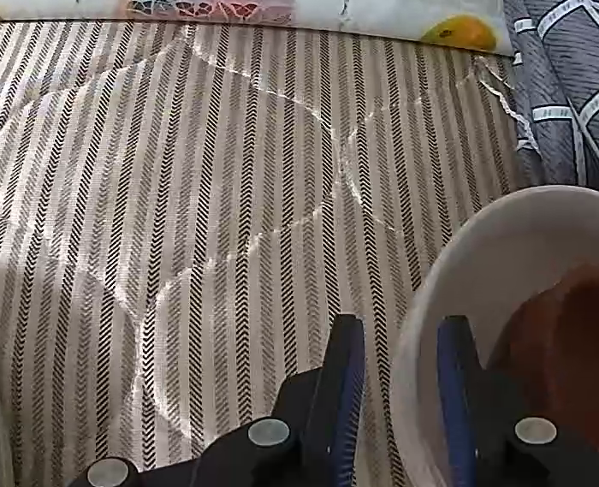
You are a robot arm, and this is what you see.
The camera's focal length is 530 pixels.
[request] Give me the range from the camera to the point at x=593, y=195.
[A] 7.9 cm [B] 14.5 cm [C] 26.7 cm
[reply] B
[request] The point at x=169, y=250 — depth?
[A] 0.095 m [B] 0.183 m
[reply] B
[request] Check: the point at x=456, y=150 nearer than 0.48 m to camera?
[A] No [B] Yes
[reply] B
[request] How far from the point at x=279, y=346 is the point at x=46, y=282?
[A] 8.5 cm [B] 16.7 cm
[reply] A
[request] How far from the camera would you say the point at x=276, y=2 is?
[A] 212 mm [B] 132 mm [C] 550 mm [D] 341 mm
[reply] A
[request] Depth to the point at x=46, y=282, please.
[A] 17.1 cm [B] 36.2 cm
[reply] A
